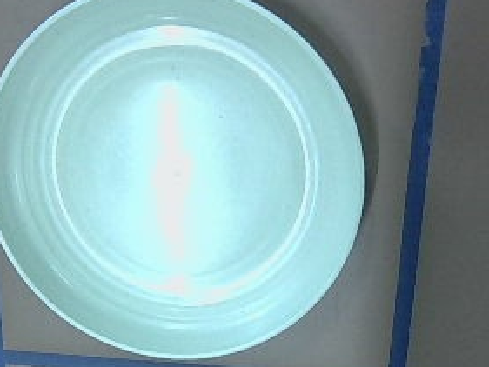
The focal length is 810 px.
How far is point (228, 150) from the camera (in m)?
0.424
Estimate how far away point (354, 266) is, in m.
0.446
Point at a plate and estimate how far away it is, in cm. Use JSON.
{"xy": [173, 159], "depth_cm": 42.9}
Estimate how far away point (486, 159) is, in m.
0.418
